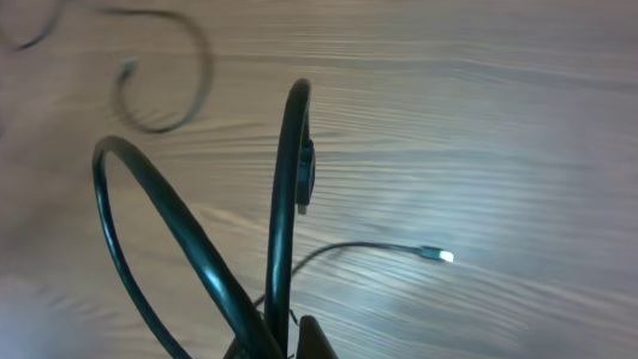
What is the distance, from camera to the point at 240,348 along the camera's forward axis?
0.239 feet

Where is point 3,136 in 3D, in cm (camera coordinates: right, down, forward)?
(-53.3, -7.4, 62.1)

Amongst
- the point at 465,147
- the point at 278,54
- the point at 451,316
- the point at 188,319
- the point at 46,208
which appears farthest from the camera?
the point at 46,208

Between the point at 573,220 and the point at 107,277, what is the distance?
55.8 cm

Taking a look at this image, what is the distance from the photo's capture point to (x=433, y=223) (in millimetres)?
423

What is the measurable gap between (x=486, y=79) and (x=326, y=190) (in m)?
0.21

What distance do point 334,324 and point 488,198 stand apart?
212 millimetres

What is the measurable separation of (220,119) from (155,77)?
0.14 metres

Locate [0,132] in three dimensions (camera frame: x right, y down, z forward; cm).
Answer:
(-54.0, -8.0, 62.4)

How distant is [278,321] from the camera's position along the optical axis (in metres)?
0.08

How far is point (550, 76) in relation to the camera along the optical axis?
42.8 centimetres

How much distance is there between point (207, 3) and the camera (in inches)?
22.37

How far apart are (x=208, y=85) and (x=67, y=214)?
0.934 ft

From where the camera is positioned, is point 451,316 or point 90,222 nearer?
point 451,316

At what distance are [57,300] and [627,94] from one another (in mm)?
735

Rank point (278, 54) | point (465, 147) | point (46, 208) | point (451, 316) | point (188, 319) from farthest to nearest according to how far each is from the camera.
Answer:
point (46, 208) > point (278, 54) > point (188, 319) > point (465, 147) > point (451, 316)

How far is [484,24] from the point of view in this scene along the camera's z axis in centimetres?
45.7

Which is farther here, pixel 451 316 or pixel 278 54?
pixel 278 54

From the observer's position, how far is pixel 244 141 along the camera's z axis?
502 mm

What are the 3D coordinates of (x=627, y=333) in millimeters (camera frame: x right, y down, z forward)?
(277, 139, 363)

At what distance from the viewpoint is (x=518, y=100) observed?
0.43 metres

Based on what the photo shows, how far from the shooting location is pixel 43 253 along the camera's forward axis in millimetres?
547

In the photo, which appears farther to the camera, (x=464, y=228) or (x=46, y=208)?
(x=46, y=208)
